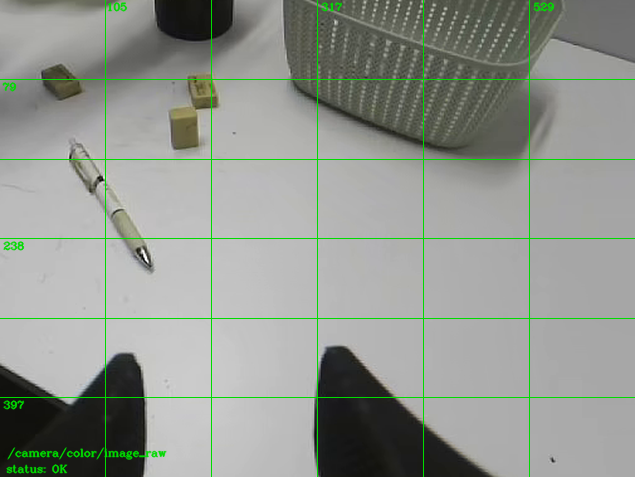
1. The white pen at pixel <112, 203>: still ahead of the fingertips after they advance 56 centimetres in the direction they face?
No.
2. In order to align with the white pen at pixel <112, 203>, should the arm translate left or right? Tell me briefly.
To grasp the white pen at pixel <112, 203>, the jaws have to slide left.
